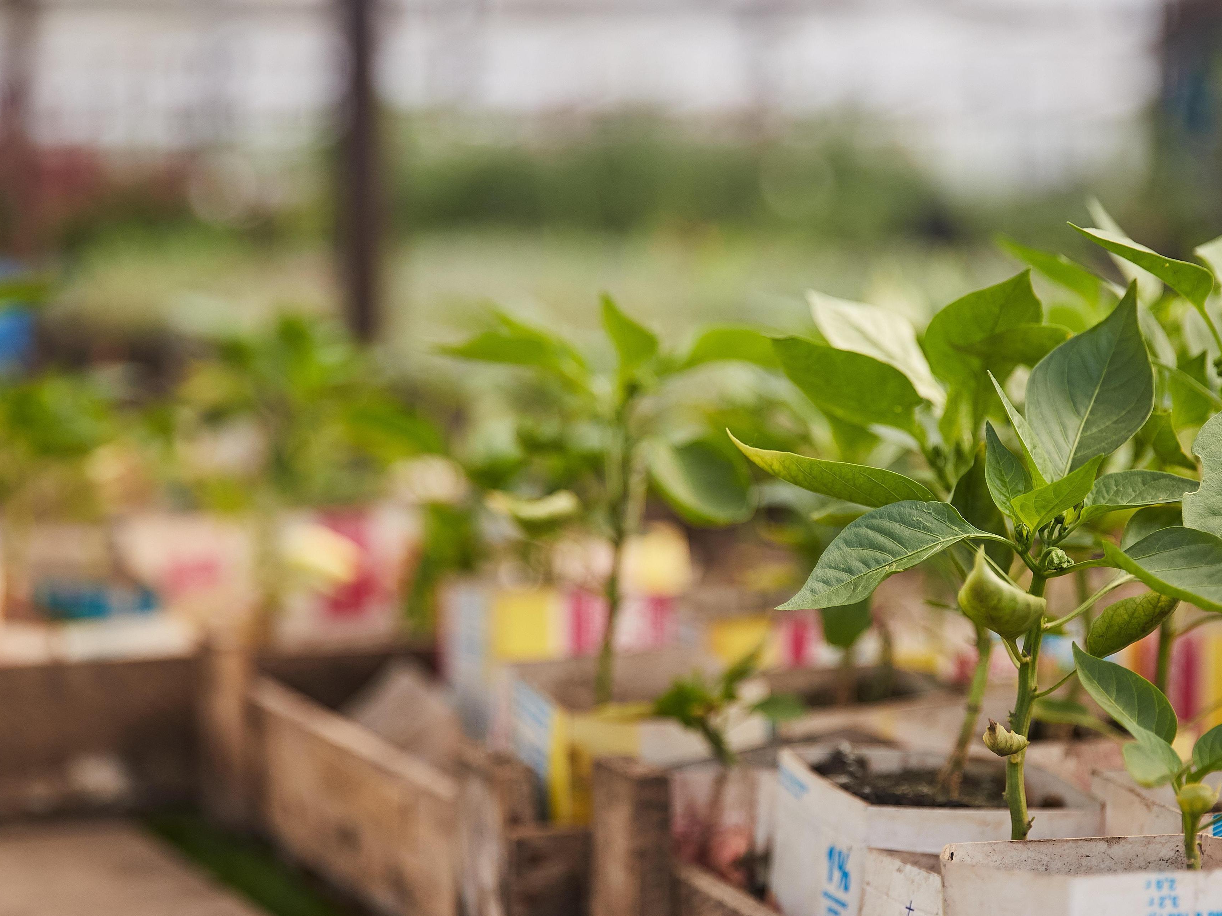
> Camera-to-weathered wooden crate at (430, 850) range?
79.5 cm
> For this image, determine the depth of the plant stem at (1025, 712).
56.0 cm
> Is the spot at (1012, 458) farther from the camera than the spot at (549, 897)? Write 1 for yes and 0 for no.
0
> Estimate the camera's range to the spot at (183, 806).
101.3 cm
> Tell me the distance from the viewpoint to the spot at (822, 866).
62.4 cm
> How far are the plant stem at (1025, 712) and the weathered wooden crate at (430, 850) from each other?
30.0 cm
